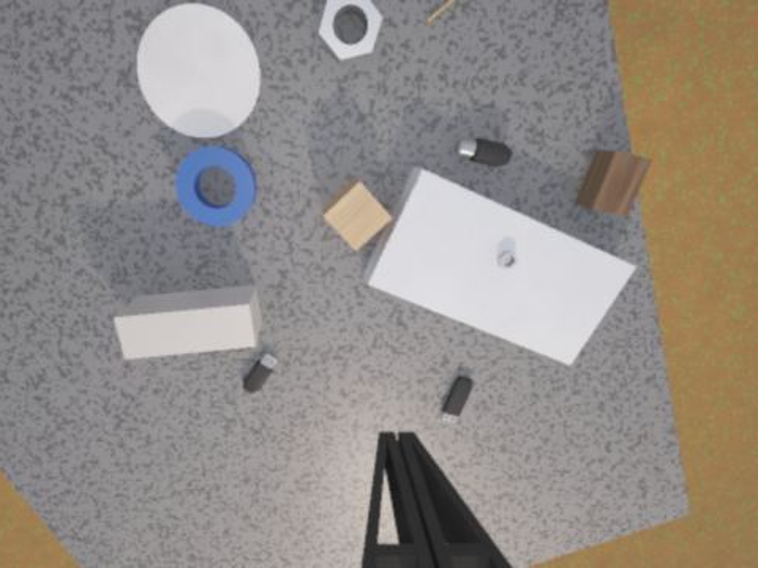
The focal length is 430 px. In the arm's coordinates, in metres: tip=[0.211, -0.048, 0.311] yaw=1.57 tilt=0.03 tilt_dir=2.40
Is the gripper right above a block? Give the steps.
Block: pixel (356, 213)
Where the gripper would land: (331, 221)
Error right in the picture ≈ 0.016 m
Error up in the picture ≈ 0.013 m
Picture right, in the arm's axes = (cos(yaw), sin(yaw)) = (cos(1.57), sin(1.57)) = (0.001, 1.000)
Picture up, in the arm's axes = (-sin(yaw), cos(yaw)) = (-1.000, 0.001)
Move = error right × picture right + error up × picture up = 0.016 × (0.001, 1.000) + 0.013 × (-1.000, 0.001) = (-0.013, 0.016) m
Target = tip + move = (0.211, -0.048) + (-0.013, 0.016) = (0.198, -0.032) m
Length of the move = √((-0.013)² + 0.016²) = 0.021 m
Lined up (within 0.02 m)? 0.021 ≥ 0.02, so no
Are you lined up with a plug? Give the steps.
Plug: pixel (484, 152)
Where the gripper would land: (331, 221)
Error right in the picture ≈ 0.113 m
Error up in the picture ≈ 0.058 m
Picture right, in the arm's axes = (cos(yaw), sin(yaw)) = (cos(1.57), sin(1.57)) = (0.001, 1.000)
Picture up, in the arm's axes = (-sin(yaw), cos(yaw)) = (-1.000, 0.001)
Move = error right × picture right + error up × picture up = 0.113 × (0.001, 1.000) + 0.058 × (-1.000, 0.001) = (-0.058, 0.113) m
Target = tip + move = (0.211, -0.048) + (-0.058, 0.113) = (0.153, 0.065) m
Length of the move = √((-0.058)² + 0.113²) = 0.127 m
Lined up (within 0.02 m)? 0.127 ≥ 0.02, so no
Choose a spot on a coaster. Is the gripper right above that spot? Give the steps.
Coaster: pixel (198, 70)
Where the gripper would land: (331, 221)
Error right in the picture ≈ -0.101 m
Error up in the picture ≈ 0.110 m
Picture right, in the arm's axes = (cos(yaw), sin(yaw)) = (cos(1.57), sin(1.57)) = (0.001, 1.000)
Picture up, in the arm's axes = (-sin(yaw), cos(yaw)) = (-1.000, 0.001)
Move = error right × picture right + error up × picture up = -0.101 × (0.001, 1.000) + 0.110 × (-1.000, 0.001) = (-0.110, -0.101) m
Target = tip + move = (0.211, -0.048) + (-0.110, -0.101) = (0.101, -0.149) m
Length of the move = √((-0.110)² + (-0.101)²) = 0.149 m
Lined up (within 0.02 m)? 0.149 ≥ 0.02, so no
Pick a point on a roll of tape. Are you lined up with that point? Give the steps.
Roll of tape: pixel (196, 196)
Where the gripper would land: (331, 221)
Error right in the picture ≈ -0.105 m
Error up in the picture ≈ 0.021 m
Picture right, in the arm's axes = (cos(yaw), sin(yaw)) = (cos(1.57), sin(1.57)) = (0.001, 1.000)
Picture up, in the arm's axes = (-sin(yaw), cos(yaw)) = (-1.000, 0.001)
Move = error right × picture right + error up × picture up = -0.105 × (0.001, 1.000) + 0.021 × (-1.000, 0.001) = (-0.021, -0.105) m
Target = tip + move = (0.211, -0.048) + (-0.021, -0.105) = (0.190, -0.153) m
Length of the move = √((-0.021)² + (-0.105)²) = 0.107 m
Lined up (within 0.02 m)? 0.107 ≥ 0.02, so no
